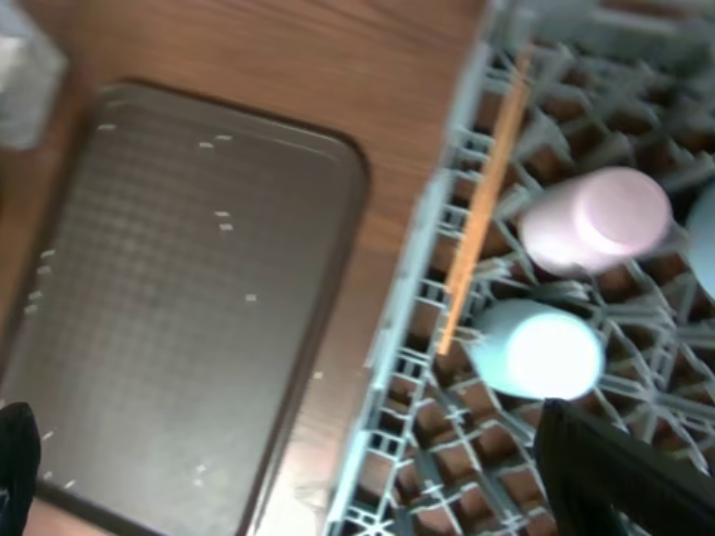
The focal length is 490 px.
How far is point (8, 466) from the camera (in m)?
0.08
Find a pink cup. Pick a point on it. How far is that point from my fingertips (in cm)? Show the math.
Where the fingertips would meet: at (289, 443), depth ≈ 9.5 cm
Pink cup: at (598, 222), depth ≈ 30.7 cm
Forward = object depth − fingertip depth = 30.7 − 9.5 = 21.2 cm
Right of the fingertips ≈ 19.7 cm
Down from the fingertips ≈ -6.2 cm
Total distance = √(forward² + right² + down²) = √(21.2² + 19.7² + (-6.2)²) = 29.6 cm
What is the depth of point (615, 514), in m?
0.07
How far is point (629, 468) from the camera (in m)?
0.07
